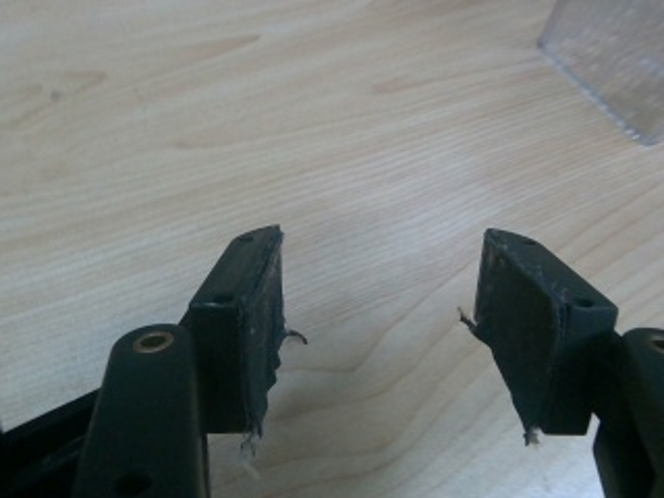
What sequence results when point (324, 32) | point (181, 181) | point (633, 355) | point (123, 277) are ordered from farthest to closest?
point (324, 32) → point (181, 181) → point (123, 277) → point (633, 355)

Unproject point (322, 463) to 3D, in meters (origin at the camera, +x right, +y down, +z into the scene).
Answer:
(-0.003, 0.062, 0.129)

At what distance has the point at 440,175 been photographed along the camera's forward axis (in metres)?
0.184

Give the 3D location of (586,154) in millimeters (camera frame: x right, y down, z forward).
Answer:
(114, -42, 198)

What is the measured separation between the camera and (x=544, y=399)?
76mm

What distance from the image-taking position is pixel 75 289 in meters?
0.148

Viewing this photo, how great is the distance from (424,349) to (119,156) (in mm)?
135

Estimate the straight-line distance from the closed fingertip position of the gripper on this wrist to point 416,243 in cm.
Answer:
5.8

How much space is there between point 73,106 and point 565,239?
0.205m

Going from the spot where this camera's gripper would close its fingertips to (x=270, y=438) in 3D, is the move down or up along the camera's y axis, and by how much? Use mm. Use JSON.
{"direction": "down", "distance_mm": 48}

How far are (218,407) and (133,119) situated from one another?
0.484 feet

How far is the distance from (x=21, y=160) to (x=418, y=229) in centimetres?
15.1

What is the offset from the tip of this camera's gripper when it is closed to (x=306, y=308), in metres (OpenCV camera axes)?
(-0.020, 0.012, 0.038)

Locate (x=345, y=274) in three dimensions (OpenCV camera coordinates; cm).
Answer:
(0.5, 0.9, 15.8)

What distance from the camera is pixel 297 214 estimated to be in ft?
0.554

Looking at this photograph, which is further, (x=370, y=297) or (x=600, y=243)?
(x=600, y=243)

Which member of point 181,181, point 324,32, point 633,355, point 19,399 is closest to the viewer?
point 633,355

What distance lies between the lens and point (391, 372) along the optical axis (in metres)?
0.143

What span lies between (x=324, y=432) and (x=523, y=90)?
181mm

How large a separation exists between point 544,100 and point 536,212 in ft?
0.224

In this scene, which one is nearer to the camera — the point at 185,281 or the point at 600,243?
the point at 185,281

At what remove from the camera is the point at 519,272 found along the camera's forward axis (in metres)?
0.086

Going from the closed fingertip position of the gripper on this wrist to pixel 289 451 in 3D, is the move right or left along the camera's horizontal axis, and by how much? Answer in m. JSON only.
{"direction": "left", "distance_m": 0.024}

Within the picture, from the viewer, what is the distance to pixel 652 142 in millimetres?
201

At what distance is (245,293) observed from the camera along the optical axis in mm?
77

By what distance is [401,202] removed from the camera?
0.577 ft

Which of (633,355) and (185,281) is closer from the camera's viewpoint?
(633,355)
